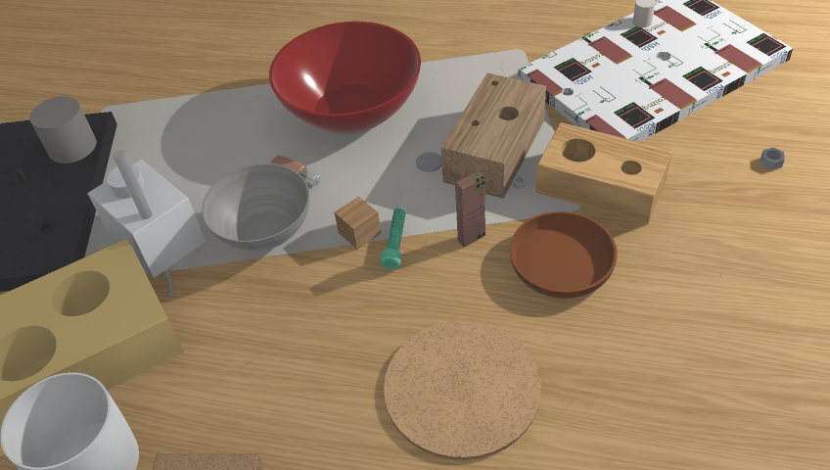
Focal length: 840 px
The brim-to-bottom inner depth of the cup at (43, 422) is 5.8 cm.
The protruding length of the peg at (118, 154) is 6.1 cm.
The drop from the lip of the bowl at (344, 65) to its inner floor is 4.6 cm.
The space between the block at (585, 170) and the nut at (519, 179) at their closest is 1.0 cm.
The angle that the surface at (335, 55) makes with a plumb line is 35°.
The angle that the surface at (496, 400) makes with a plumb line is 90°.
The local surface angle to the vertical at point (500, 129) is 90°.
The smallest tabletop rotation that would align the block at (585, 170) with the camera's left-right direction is 26°.
